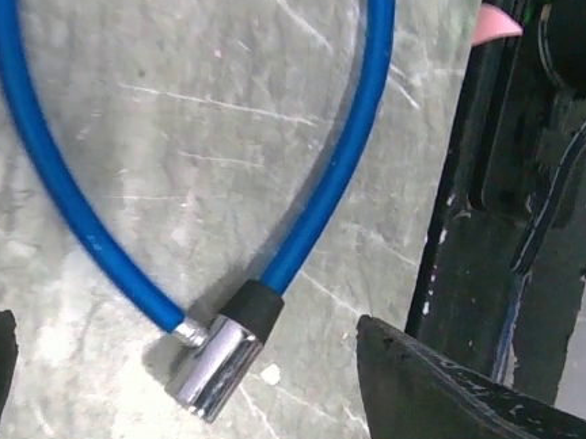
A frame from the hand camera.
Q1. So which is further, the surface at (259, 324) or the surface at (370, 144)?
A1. surface at (370, 144)

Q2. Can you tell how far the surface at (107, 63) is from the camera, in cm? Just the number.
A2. 22.2

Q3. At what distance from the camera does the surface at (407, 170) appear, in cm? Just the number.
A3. 30.0

